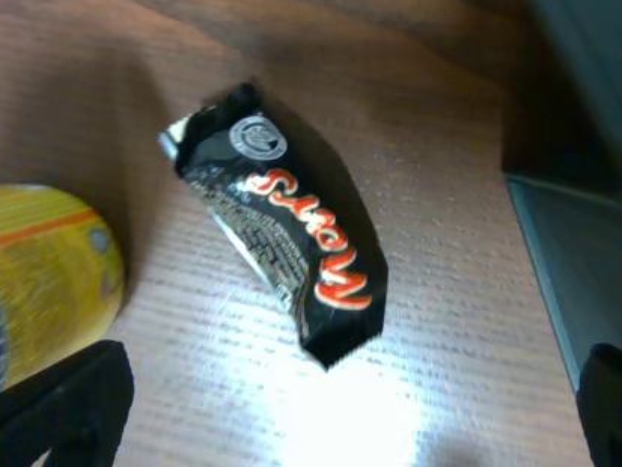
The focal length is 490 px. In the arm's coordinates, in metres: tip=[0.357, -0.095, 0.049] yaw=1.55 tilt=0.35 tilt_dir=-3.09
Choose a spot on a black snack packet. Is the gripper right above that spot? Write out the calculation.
Black snack packet: at (285, 204)
Going straight down, the gripper lands at: (351, 304)
Gap right in the image ≈ -0.018 m
Gap up in the image ≈ 0.028 m
Image right, in the arm's axes = (cos(yaw), sin(yaw)) = (cos(1.55), sin(1.55)) = (0.021, 1.000)
Image up, in the arm's axes = (-sin(yaw), cos(yaw)) = (-1.000, 0.021)
Move = gap right · image right + gap up · image up = -0.018 · (0.021, 1.000) + 0.028 · (-1.000, 0.021) = (-0.028, -0.017) m
Goal = tip + move = (0.357, -0.095) + (-0.028, -0.017) = (0.329, -0.112) m
Distance to move = √((-0.028)² + (-0.017)²) = 0.033 m
Lined up (within 0.02 m)? 0.033 ≥ 0.02, so no
